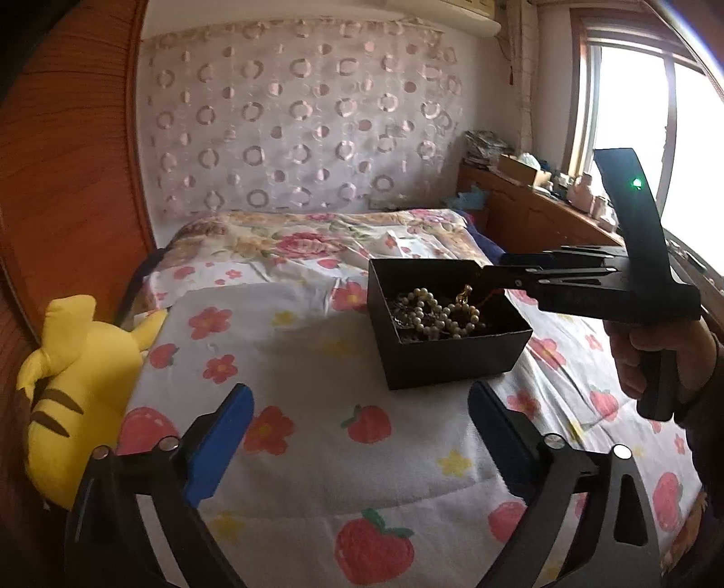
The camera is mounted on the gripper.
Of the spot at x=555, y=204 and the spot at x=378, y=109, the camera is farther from the spot at x=378, y=109.
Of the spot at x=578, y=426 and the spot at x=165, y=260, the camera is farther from the spot at x=165, y=260.
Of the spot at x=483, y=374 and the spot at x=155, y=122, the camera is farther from the spot at x=155, y=122.
